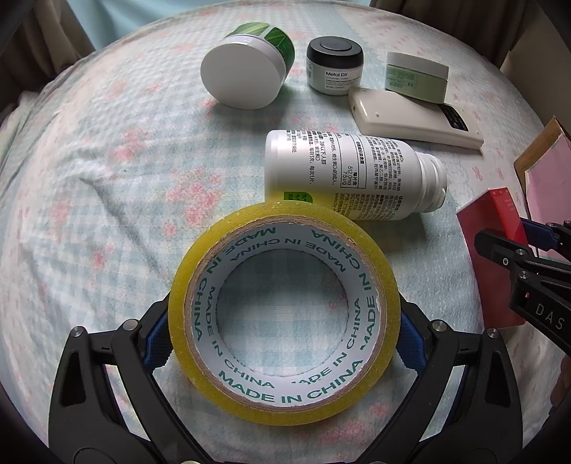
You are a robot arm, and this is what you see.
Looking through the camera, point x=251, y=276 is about 11.6 centimeters away.
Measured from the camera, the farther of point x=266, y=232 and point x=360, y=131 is point x=360, y=131.
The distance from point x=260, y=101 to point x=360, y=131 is 8.5 centimeters.
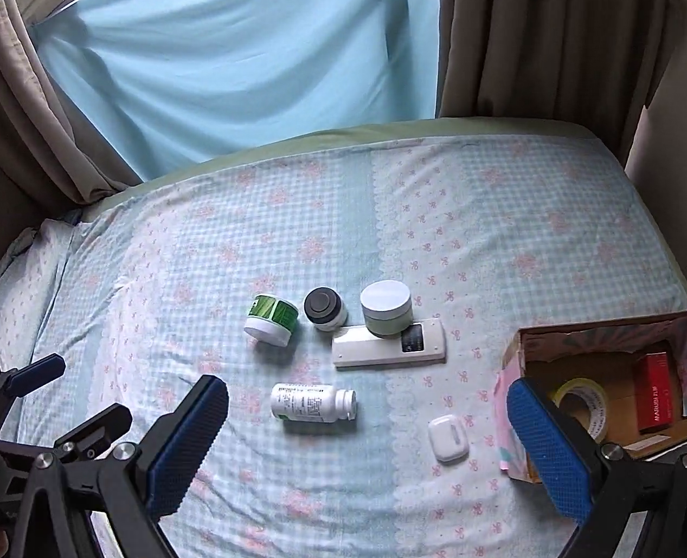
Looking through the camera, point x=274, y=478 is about 38.3 centimeters away.
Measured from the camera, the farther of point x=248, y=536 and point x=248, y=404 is point x=248, y=404.
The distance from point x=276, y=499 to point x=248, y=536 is 7.6 centimeters.
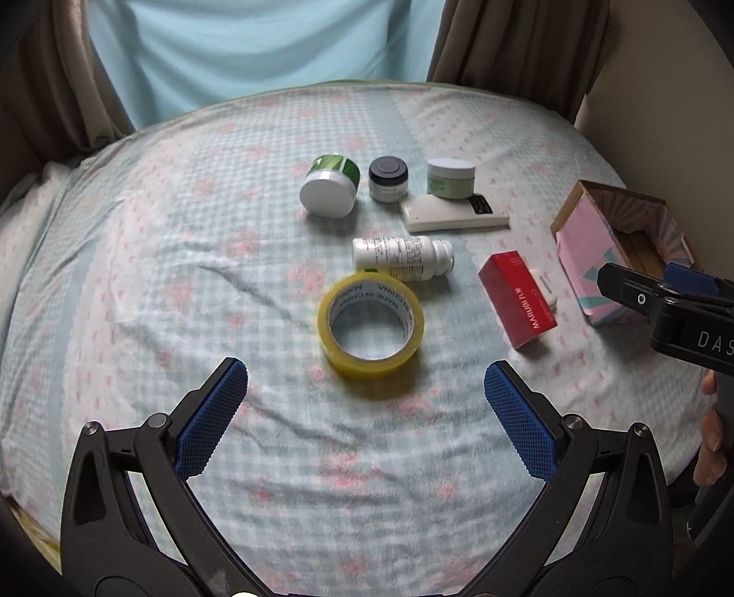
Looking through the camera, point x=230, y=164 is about 41.5 centimeters away.
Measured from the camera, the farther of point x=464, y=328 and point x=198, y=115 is point x=198, y=115.
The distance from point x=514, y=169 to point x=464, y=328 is 33.5 centimeters.
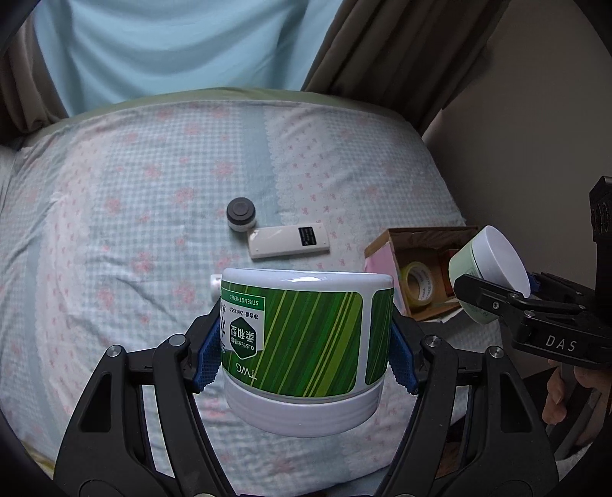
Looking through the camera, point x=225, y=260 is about 40.3 centimeters away.
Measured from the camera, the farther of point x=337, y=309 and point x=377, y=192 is point x=377, y=192.
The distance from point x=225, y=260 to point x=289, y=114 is 44.8 centimeters.
